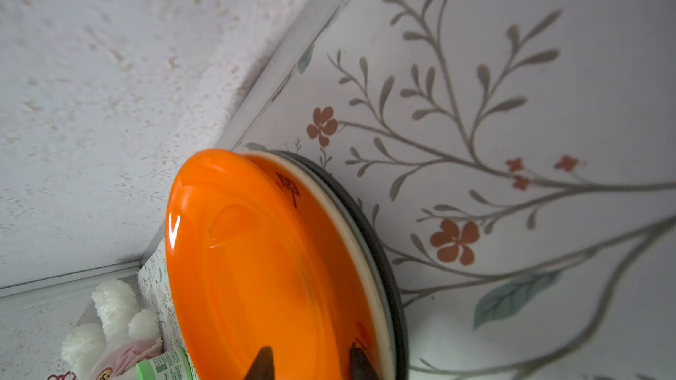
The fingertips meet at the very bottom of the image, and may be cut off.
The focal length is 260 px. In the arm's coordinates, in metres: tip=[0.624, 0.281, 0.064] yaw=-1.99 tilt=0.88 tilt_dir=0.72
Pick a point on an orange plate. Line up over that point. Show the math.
Orange plate: pixel (249, 272)
Spot straight below the gripper: (370, 327)
Error right in the image ≈ -0.076 m
Error up in the image ≈ 0.010 m
Image right, in the arm's axes = (cos(yaw), sin(yaw)) = (cos(-1.99), sin(-1.99)) = (-0.407, -0.913)
Image up, in the arm's axes = (-sin(yaw), cos(yaw)) = (0.913, -0.407)
Move = error right × image right + error up × image up = -0.076 × (-0.407, -0.913) + 0.010 × (0.913, -0.407) = (0.040, 0.065) m
Goal = tip + move = (0.624, 0.281) + (0.040, 0.065) = (0.664, 0.346) m
Distance to move = √(0.040² + 0.065²) = 0.076 m
Lined up before the move (within 0.02 m)? 0.076 ≥ 0.02, so no
